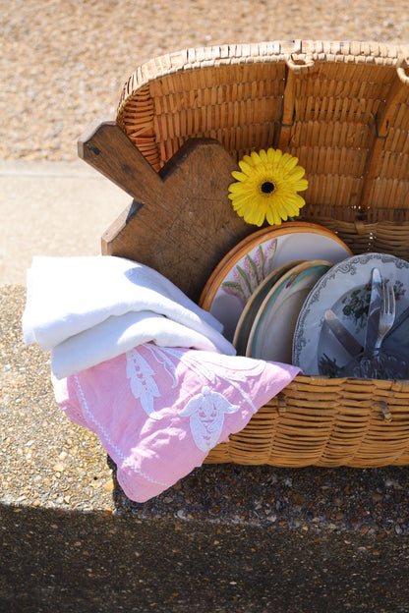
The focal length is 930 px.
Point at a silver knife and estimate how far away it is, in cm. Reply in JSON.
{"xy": [374, 310], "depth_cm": 156.8}
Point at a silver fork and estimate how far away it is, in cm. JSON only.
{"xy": [386, 312], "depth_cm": 154.7}
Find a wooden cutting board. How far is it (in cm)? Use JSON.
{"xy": [168, 206], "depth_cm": 152.6}
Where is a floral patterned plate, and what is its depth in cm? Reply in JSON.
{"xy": [263, 263], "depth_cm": 160.8}
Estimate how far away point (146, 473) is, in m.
1.312
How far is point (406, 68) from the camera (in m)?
1.394
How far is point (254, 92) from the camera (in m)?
1.484
